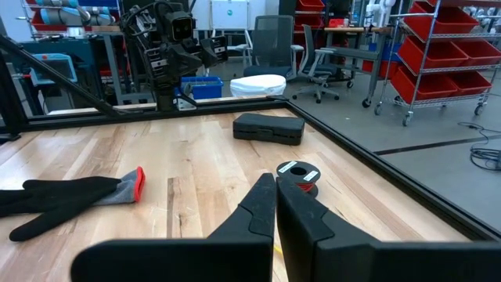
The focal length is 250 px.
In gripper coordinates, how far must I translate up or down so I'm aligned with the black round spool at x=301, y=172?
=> down: 12.9 centimeters
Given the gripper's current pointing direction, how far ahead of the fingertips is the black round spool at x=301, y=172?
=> 26.1 centimeters
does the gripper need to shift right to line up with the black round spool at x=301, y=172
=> yes
